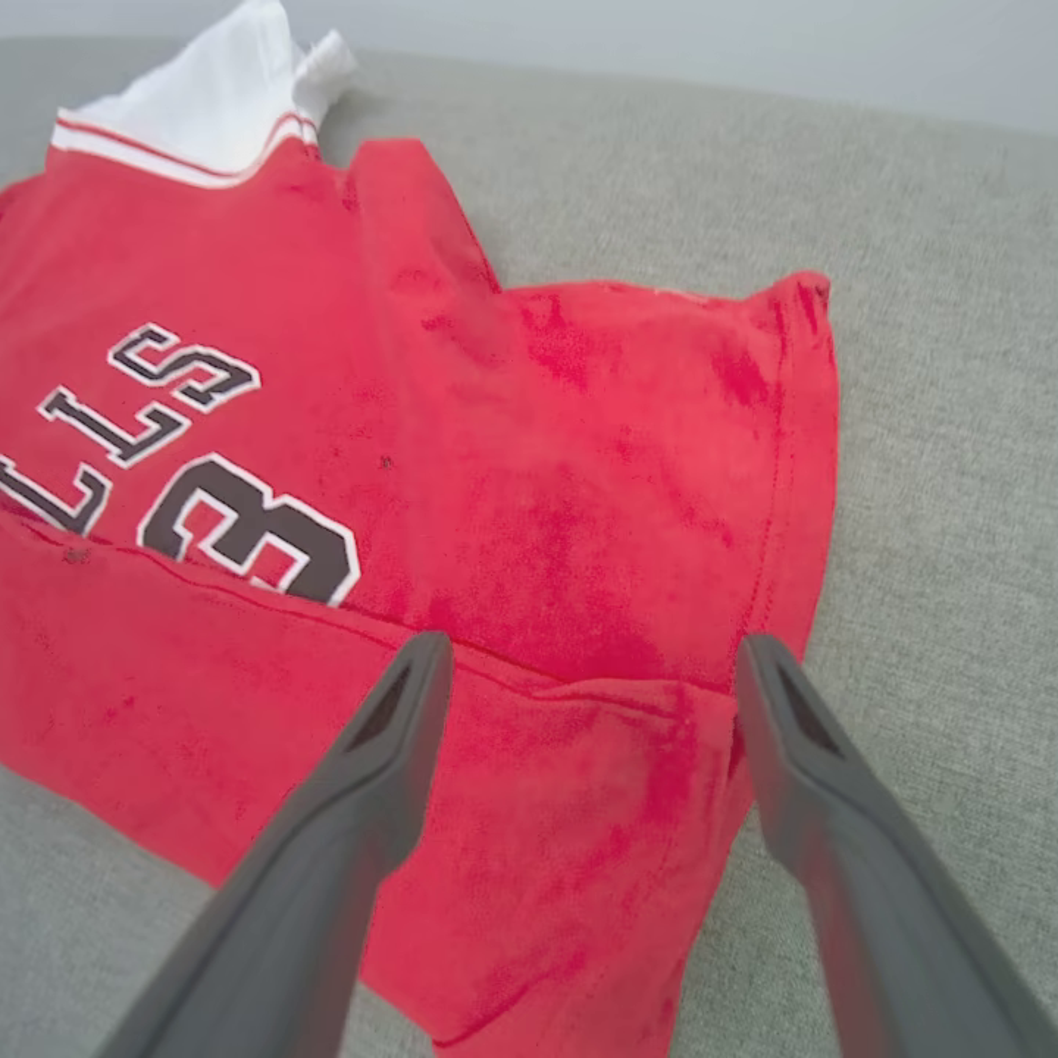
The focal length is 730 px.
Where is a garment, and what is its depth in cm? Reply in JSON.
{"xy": [222, 450], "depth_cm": 25.1}
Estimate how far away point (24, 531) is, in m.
0.233
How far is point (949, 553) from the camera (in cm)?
20.8
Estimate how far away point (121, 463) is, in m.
0.255
